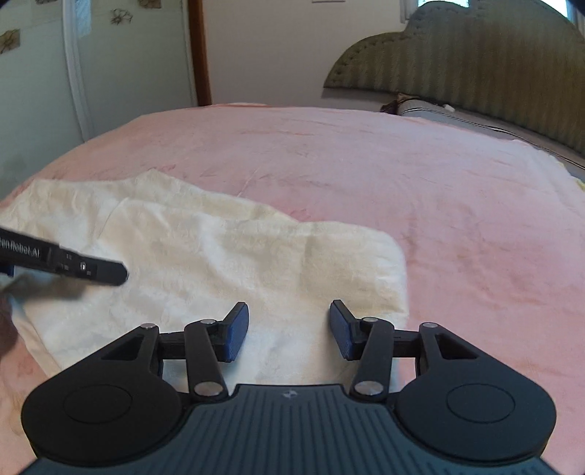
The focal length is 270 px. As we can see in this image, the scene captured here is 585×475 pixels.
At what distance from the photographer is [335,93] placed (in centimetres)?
130.4

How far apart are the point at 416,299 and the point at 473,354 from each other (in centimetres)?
8.7

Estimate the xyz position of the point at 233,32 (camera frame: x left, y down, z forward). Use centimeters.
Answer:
(35.1, -128.3, 123.0)

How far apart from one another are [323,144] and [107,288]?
0.327 meters

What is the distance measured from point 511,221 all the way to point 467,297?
0.143m

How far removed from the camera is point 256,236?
7.57 inches

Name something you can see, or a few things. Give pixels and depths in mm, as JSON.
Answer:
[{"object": "green headboard", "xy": [475, 54], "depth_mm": 853}, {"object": "pink bedspread", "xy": [402, 175], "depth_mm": 281}, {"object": "pants", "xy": [227, 263], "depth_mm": 177}]

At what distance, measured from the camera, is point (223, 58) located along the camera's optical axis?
135.0 centimetres

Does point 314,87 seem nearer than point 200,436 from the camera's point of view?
No

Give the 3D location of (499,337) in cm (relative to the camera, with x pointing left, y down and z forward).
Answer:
(-12.7, 5.5, 12.5)

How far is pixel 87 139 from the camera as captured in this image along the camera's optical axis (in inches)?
34.72

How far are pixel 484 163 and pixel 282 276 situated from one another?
365 millimetres

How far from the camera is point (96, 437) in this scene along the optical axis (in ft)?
0.111

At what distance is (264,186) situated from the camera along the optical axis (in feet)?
0.910

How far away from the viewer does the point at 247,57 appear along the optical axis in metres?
1.314

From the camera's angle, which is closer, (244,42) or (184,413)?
(184,413)

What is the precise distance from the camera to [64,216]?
0.240 m

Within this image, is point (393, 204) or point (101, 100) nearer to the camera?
point (393, 204)
